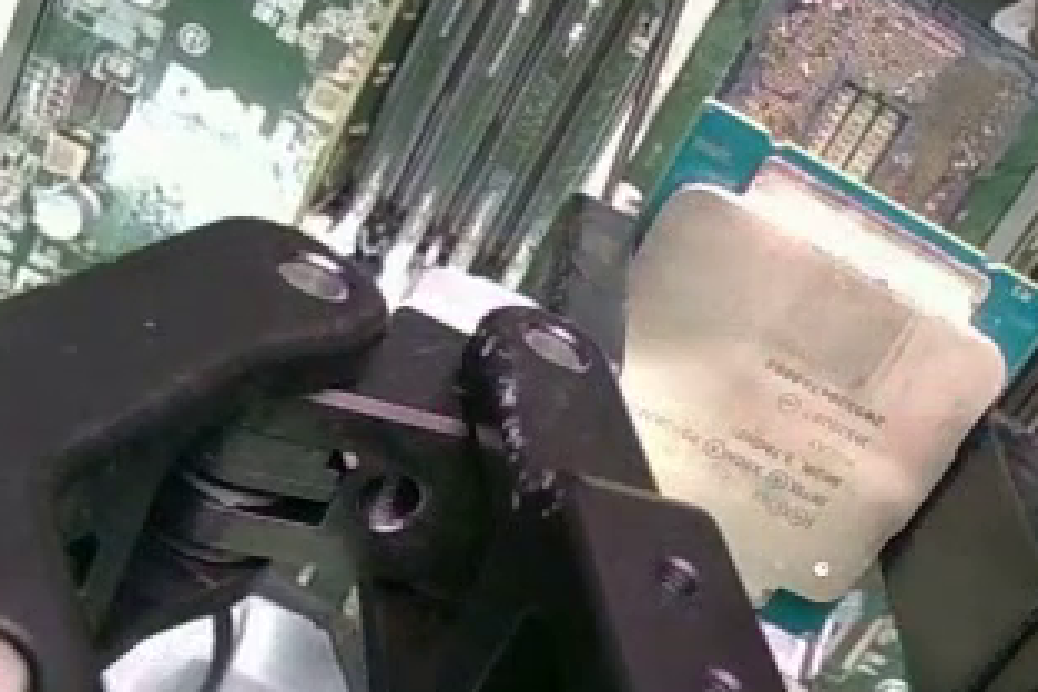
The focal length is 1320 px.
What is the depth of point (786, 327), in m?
0.139
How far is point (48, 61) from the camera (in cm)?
23.5
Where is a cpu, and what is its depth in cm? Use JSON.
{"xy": [800, 397], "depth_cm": 14.1}
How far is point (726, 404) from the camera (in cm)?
14.2
